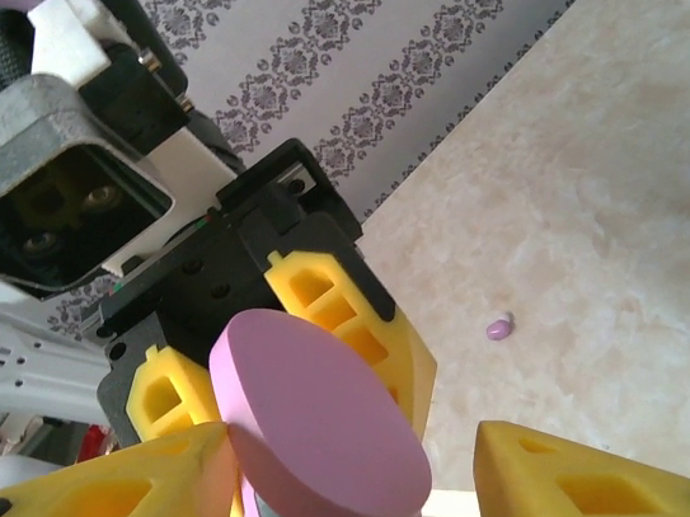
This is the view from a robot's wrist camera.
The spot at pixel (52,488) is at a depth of 0.067m.
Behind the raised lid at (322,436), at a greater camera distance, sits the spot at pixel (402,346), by 0.039m.
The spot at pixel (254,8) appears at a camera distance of 0.599m.
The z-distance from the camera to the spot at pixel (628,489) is 0.068m.
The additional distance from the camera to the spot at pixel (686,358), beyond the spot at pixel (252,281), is 0.171m.
